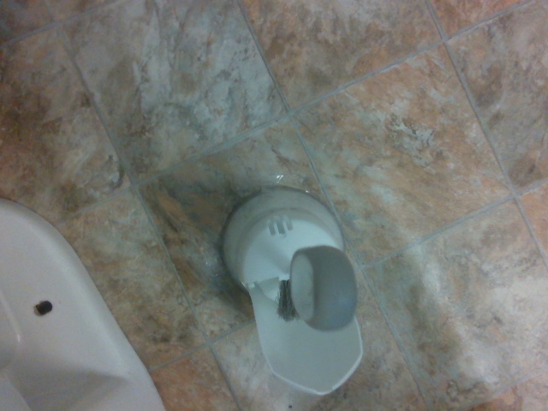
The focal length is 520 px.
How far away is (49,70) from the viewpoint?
58.4 centimetres

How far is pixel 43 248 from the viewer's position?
57.1cm

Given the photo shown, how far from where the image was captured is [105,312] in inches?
23.09

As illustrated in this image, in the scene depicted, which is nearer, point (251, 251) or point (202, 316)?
point (251, 251)

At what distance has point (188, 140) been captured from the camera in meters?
0.594

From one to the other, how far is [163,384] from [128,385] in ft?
0.144

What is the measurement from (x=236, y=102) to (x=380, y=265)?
0.250m

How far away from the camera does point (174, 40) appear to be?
1.932 feet

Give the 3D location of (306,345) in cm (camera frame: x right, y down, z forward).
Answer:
(2.9, 13.2, 47.2)

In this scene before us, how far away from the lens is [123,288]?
1.957ft

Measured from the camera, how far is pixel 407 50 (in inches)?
23.49

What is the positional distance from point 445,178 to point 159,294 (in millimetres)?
355

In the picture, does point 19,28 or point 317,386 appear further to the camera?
point 19,28

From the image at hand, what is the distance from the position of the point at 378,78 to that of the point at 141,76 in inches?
10.60

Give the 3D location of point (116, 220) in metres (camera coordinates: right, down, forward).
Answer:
(-0.181, 0.023, 0.593)

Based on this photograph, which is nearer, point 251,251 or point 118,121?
point 251,251

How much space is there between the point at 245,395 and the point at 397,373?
17.8 centimetres

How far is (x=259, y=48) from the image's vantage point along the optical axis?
59.1 centimetres

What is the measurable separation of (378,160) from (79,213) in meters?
0.345

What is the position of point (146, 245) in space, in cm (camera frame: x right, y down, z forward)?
(-14.7, 5.2, 59.6)

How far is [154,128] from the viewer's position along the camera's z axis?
0.592 meters
